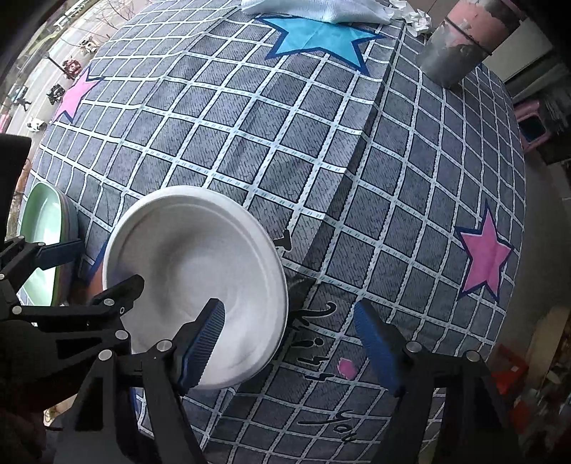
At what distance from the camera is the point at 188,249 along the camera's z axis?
0.15 m

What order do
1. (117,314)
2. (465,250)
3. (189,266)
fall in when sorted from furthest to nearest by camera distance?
1. (465,250)
2. (189,266)
3. (117,314)

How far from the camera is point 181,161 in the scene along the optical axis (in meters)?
0.17

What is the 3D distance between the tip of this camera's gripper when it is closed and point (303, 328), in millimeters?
53

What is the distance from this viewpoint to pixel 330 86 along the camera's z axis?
17.4 cm

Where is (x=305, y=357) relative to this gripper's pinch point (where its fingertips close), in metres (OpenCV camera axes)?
(0.014, 0.060, 0.041)

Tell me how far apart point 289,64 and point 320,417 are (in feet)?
1.18

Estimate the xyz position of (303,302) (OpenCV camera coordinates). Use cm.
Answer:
(1.3, 4.6, 16.9)

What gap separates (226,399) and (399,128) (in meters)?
0.31

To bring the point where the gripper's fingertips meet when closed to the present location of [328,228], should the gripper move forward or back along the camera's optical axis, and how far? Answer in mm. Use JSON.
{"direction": "forward", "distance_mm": 39}

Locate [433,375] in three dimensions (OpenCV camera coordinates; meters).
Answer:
(0.047, 0.042, 0.050)

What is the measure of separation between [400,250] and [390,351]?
0.424ft

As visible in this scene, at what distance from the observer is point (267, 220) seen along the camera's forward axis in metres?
0.17

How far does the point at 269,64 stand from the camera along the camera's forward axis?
0.17 m

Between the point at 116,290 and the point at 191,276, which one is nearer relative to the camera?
the point at 116,290

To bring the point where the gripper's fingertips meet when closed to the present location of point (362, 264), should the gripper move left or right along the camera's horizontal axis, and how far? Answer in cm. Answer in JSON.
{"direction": "right", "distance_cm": 5.9}

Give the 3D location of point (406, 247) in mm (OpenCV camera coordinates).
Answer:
(105, 3, 175)

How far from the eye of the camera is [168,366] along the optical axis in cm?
6.2

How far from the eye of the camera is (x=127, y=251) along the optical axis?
12.3 centimetres

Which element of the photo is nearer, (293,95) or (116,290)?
(116,290)

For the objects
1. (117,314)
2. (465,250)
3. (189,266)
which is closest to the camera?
(117,314)

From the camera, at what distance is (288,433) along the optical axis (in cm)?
16.8

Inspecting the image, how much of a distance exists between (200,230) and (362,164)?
14.2 centimetres

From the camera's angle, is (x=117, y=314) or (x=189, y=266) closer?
(x=117, y=314)

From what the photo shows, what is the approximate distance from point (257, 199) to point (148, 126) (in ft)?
0.46

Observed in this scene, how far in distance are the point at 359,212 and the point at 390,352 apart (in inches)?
5.03

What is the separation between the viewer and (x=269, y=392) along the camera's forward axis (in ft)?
0.55
